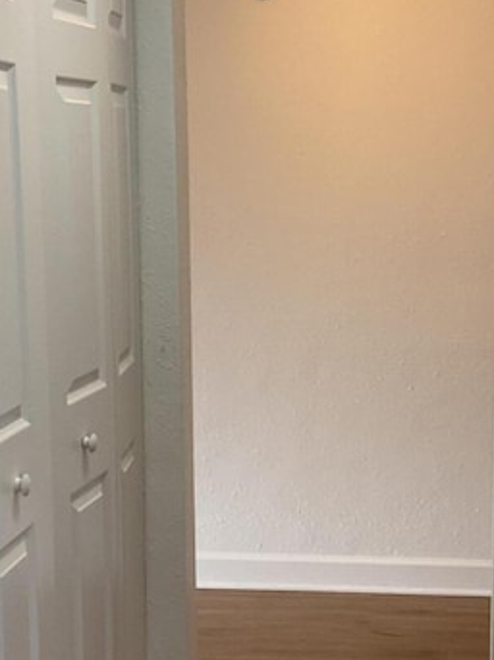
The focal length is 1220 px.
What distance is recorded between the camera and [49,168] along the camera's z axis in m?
2.18

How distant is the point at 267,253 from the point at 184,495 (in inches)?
53.7

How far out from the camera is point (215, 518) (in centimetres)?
422

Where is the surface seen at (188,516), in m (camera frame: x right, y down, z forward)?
(-0.14, 0.45, 2.92)

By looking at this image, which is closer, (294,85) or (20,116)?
(20,116)

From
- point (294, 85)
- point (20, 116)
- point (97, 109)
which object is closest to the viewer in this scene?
point (20, 116)

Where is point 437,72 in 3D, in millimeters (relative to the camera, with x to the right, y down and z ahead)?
(606, -815, 3899)

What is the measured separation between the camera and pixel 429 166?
3.94 m

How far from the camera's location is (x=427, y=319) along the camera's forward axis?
400 centimetres

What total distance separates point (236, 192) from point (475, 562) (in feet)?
4.86

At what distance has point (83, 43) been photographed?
7.78ft

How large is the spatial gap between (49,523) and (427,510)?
6.97 ft

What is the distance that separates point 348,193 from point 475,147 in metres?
0.43

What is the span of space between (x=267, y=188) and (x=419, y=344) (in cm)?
72

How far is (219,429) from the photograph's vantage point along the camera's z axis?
4.17 m

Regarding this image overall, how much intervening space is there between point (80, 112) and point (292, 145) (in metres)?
1.73

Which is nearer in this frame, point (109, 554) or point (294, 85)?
point (109, 554)

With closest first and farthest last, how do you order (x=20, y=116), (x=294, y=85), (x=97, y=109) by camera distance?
(x=20, y=116) < (x=97, y=109) < (x=294, y=85)

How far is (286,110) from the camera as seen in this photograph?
4000 millimetres

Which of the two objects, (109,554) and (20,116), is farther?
(109,554)

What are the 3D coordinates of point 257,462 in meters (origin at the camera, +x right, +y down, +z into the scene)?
(0.04, 0.45, 4.16)

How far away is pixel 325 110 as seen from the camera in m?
3.98

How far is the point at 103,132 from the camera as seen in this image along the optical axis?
98.9 inches
